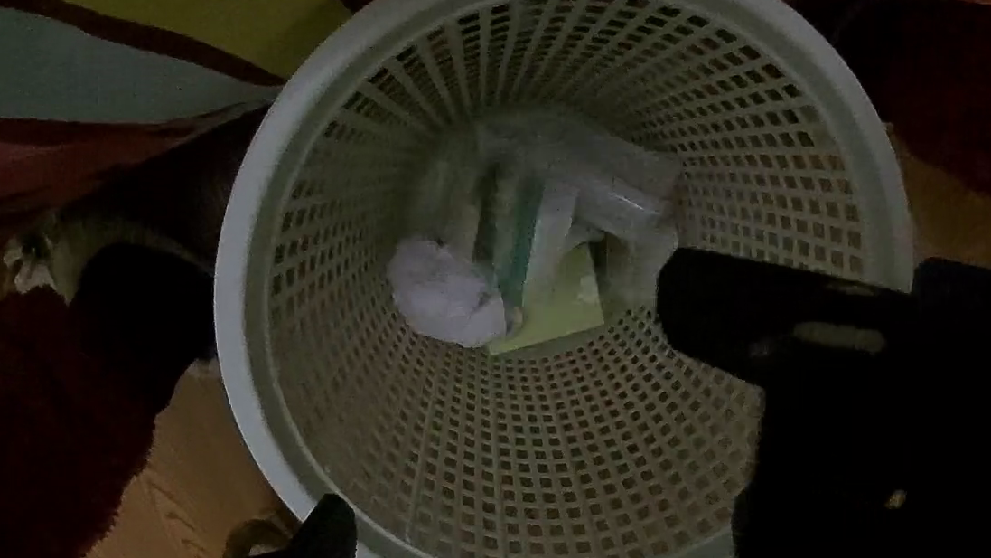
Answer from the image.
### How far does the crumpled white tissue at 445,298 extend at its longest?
2.9 inches

